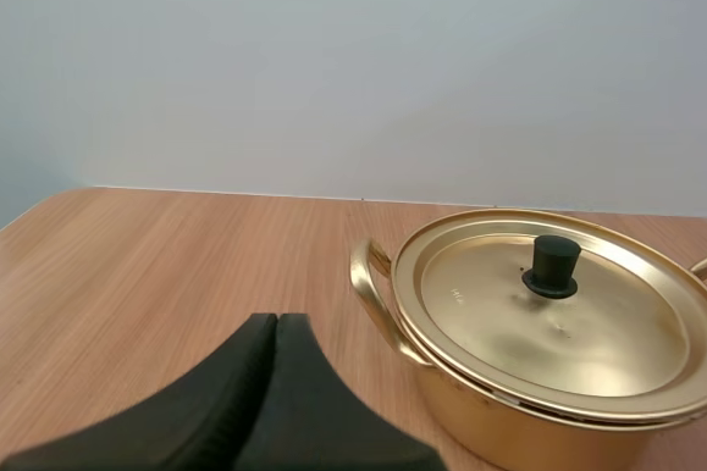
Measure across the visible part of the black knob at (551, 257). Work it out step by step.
Actual size ≈ 3.2 cm
Edges: (548, 296), (554, 236)
Apparent size = √((554 − 548)² + (296 − 236)²) = 60 px
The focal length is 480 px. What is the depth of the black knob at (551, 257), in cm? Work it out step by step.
Distance = focal length × actual size ÷ apparent size = 480 × 3.2 ÷ 60 = 25.6 cm
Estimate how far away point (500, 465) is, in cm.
23.8
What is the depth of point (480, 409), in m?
0.218
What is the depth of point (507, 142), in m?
0.458
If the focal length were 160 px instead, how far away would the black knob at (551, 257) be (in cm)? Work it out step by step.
Distance = focal length × actual size ÷ apparent size = 160 × 3.2 ÷ 60 = 8.5 cm
